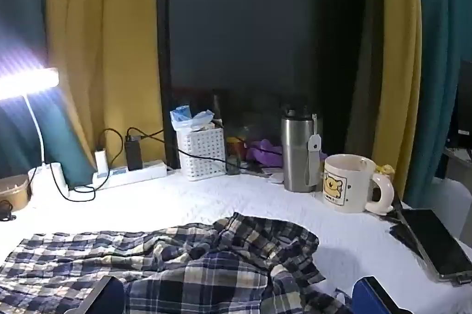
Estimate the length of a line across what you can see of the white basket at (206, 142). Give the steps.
Physical size ≈ 11.2 cm
Opposite edges: (199, 130), (205, 178)
Size in pixels = √((205 - 199)² + (178 - 130)²) = 48 px
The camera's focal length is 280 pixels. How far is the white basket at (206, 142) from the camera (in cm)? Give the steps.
Distance = focal length · physical size / size in pixels = 280 · 11.2 / 48 = 65.3 cm
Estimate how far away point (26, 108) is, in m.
0.498
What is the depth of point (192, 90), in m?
0.706
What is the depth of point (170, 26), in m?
0.615
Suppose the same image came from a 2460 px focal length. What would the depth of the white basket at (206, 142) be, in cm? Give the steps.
Distance = focal length · physical size / size in pixels = 2460 · 11.2 / 48 = 574.0 cm
